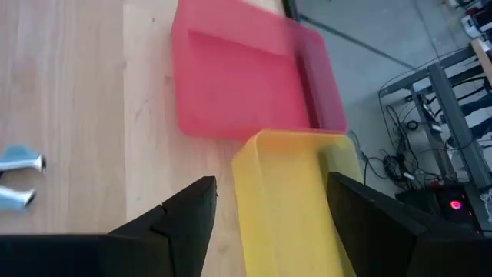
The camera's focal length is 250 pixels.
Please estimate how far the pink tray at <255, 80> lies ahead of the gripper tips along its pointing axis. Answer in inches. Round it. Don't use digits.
twelve inches
